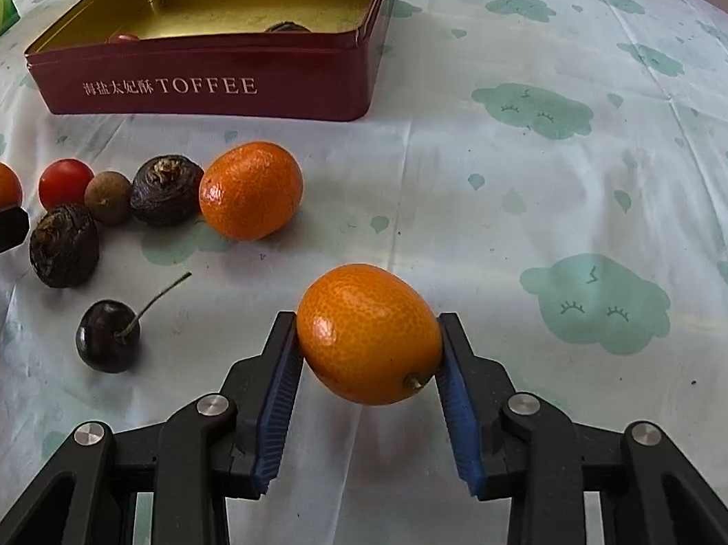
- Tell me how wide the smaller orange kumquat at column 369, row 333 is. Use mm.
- about 40 mm
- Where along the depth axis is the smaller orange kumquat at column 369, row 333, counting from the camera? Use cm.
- about 9.8 cm
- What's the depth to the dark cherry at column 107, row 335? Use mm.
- about 125 mm
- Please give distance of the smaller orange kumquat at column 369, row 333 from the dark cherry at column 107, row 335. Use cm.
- about 9.7 cm
